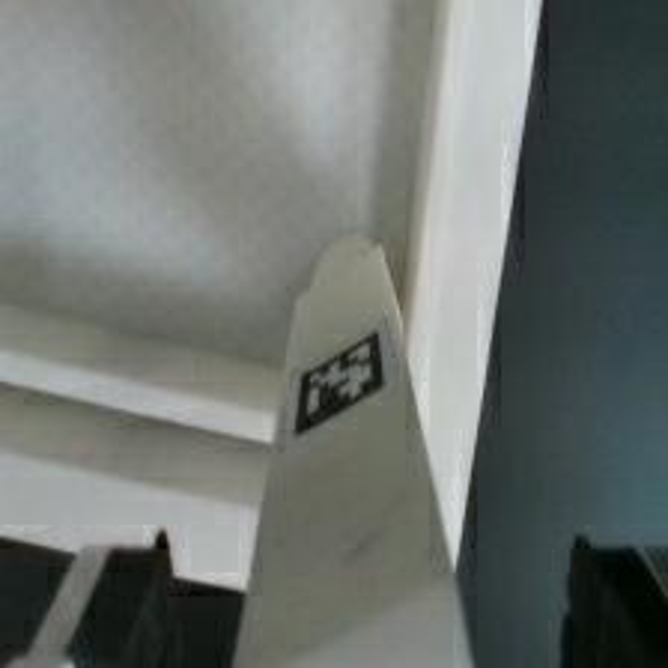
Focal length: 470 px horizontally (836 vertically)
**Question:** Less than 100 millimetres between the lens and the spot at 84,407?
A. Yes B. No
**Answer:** B

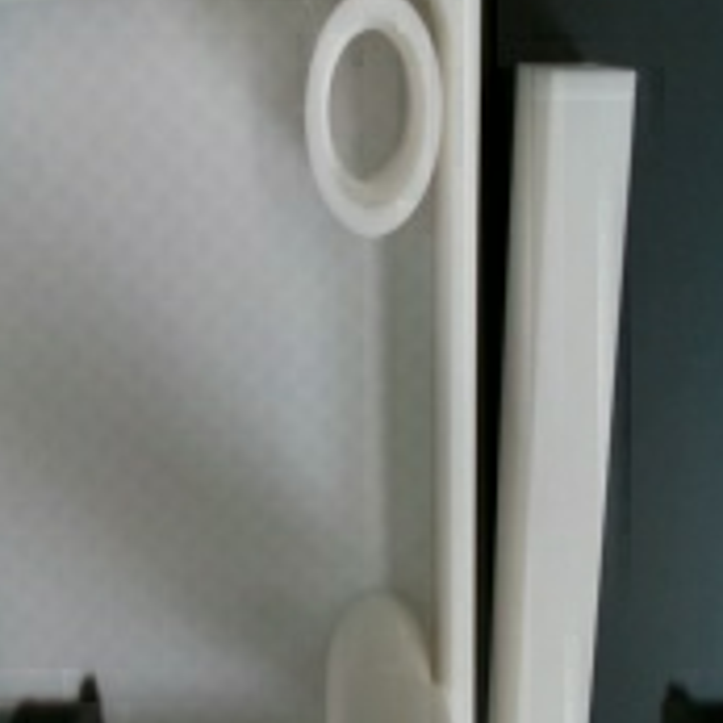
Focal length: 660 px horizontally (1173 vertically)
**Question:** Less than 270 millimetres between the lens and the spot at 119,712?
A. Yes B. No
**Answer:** A

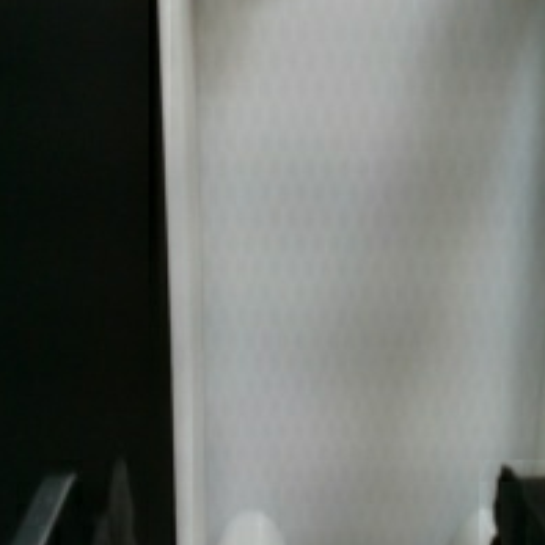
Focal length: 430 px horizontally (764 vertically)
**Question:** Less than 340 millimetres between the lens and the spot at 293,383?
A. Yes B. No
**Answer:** A

